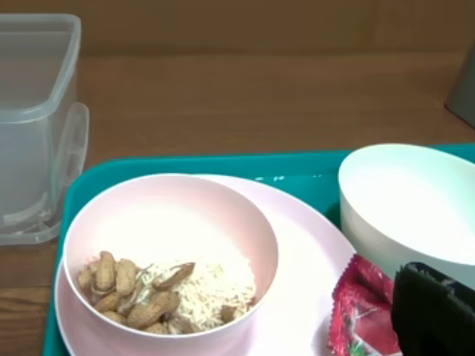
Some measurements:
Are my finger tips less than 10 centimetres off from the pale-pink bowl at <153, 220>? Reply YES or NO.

NO

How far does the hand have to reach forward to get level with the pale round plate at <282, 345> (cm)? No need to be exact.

Looking down the gripper's axis, the fingertips are behind the pale round plate at <282, 345> by 10 centimetres.

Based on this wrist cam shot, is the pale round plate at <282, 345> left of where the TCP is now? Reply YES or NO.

NO

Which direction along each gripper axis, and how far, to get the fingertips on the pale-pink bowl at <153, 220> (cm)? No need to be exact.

Using the gripper's own axes, the move from the fingertips to the pale-pink bowl at <153, 220> is 2 centimetres to the left, 13 centimetres down and 19 centimetres forward.

